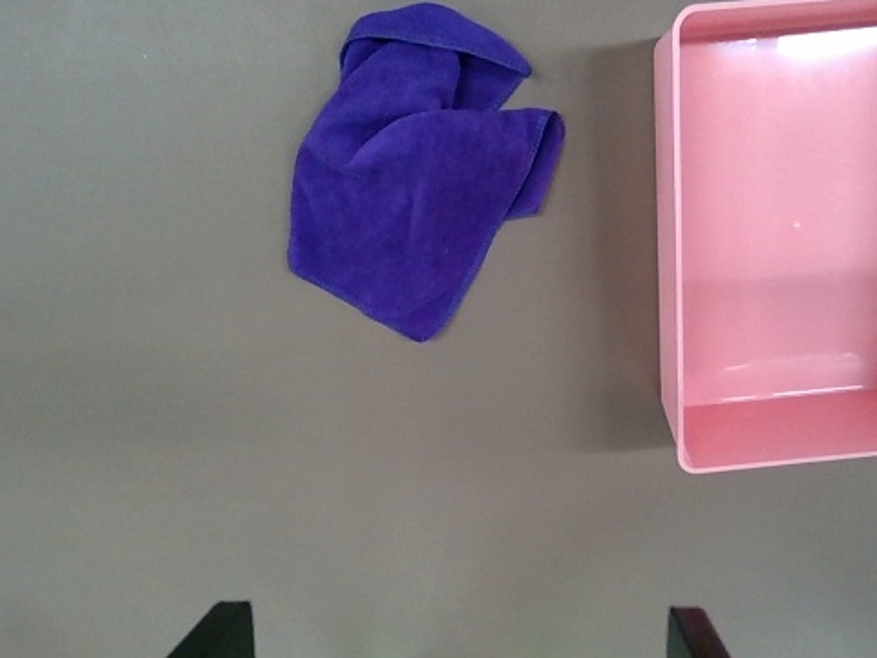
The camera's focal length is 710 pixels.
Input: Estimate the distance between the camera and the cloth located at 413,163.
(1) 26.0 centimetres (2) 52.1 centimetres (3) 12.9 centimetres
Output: (2)
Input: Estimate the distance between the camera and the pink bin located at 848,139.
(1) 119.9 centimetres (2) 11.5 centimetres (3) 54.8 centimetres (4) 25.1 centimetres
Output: (3)
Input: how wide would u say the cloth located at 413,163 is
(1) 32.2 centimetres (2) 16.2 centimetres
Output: (2)
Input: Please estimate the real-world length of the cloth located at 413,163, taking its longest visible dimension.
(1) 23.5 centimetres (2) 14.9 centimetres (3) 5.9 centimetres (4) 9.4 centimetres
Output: (1)
